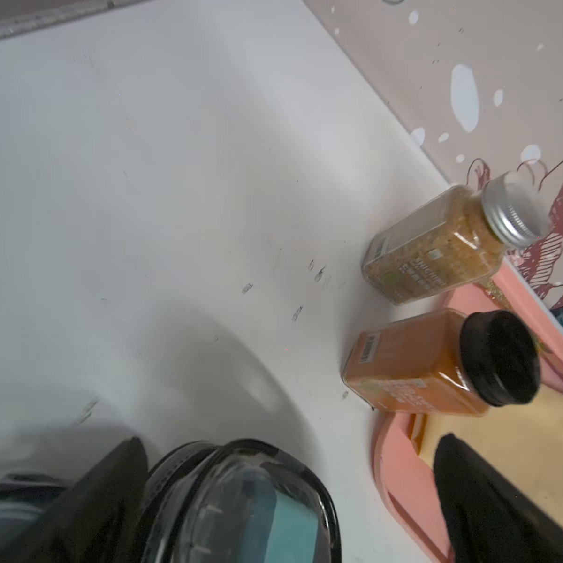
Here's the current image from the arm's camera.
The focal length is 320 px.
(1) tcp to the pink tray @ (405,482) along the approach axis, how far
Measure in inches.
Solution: 2.9 in
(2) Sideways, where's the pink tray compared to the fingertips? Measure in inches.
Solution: Right by 3.2 in
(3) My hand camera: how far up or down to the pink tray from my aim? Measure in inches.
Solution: Down by 5.2 in
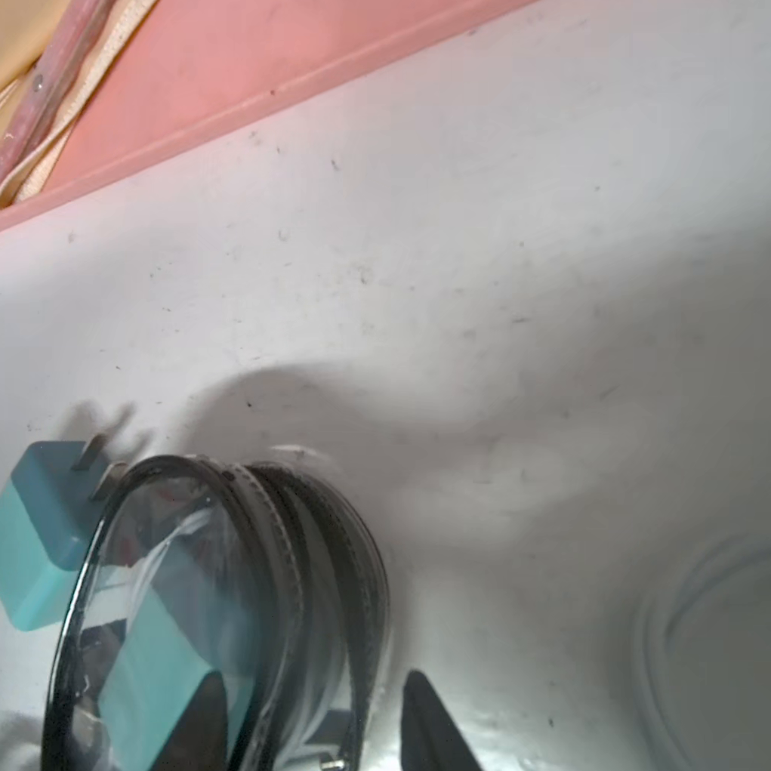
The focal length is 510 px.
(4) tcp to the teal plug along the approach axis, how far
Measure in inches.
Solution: 2.5 in
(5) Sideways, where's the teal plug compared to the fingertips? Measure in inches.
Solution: Left by 3.4 in
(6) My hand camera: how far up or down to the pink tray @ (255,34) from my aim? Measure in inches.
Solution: Up by 4.5 in
